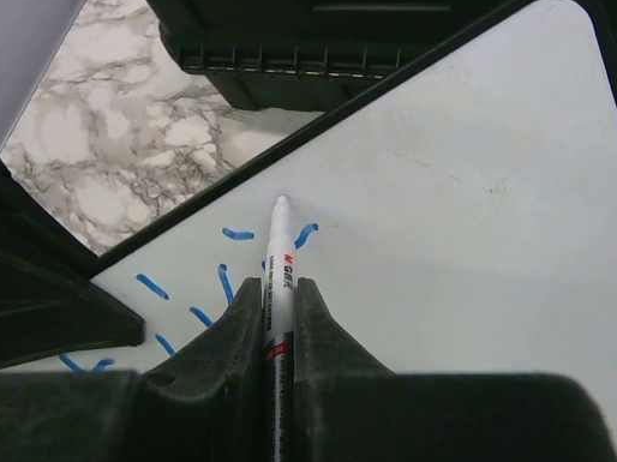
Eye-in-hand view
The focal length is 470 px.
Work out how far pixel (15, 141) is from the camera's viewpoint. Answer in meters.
0.595 m
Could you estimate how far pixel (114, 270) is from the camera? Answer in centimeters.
19.3 cm
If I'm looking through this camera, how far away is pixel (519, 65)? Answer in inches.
7.3 in
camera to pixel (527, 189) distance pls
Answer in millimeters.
207 mm
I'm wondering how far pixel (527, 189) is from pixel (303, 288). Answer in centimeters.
12.6 cm
